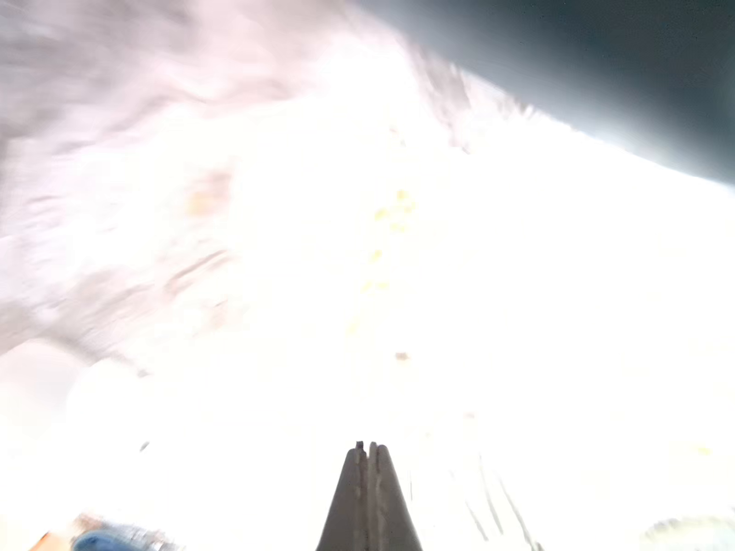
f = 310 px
Q: Give me the depth of the spot at 390,511.
A: 0.065 meters
Q: Tell me how far it is between the spot at 390,511 and the spot at 125,364.
A: 0.161 meters
Q: Report the depth value at the spot at 268,430.
A: 0.157 meters
Q: Looking at this photo, what's the depth of the spot at 558,285?
A: 0.097 meters
Q: What distance separates the spot at 620,319 from the camera?
A: 0.097 meters
Q: Report the depth value at the spot at 247,400.
A: 0.152 meters
Q: Estimate the distance that separates the spot at 259,348 and the spot at 268,430.
A: 0.049 meters
